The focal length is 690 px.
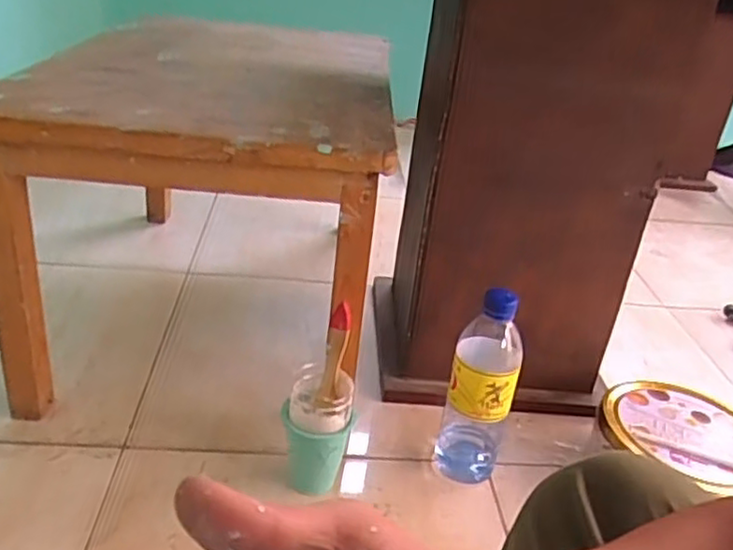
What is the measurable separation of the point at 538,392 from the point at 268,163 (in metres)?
0.462

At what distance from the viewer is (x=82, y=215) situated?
1239mm

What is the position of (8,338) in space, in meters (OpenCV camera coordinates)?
(-0.369, 0.065, 0.709)

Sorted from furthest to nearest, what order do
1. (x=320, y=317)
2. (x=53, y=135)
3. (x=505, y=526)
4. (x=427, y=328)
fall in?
(x=320, y=317)
(x=427, y=328)
(x=505, y=526)
(x=53, y=135)

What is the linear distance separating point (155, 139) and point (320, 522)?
1.512 feet

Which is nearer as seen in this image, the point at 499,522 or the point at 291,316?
the point at 499,522

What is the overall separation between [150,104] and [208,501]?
0.555 meters

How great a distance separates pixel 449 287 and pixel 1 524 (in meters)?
0.505

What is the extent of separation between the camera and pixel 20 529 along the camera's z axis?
2.051 feet

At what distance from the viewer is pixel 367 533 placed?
226mm

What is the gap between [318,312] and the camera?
98.2 centimetres

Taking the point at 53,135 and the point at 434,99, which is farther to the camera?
the point at 434,99

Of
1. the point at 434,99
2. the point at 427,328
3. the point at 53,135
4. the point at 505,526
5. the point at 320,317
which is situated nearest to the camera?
the point at 53,135

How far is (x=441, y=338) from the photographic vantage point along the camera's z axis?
0.829 metres

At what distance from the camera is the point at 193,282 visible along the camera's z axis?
3.581 ft

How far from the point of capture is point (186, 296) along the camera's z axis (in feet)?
3.478

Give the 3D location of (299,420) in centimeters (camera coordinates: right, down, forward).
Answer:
(-6.3, 13.7, 65.0)

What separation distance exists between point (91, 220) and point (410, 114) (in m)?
0.990

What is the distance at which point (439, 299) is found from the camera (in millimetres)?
801

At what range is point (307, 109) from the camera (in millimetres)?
734

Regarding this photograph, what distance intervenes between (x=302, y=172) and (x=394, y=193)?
89.3 cm

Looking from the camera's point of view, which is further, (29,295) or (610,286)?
(610,286)

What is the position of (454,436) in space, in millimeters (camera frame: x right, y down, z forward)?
(98, 180, 767)
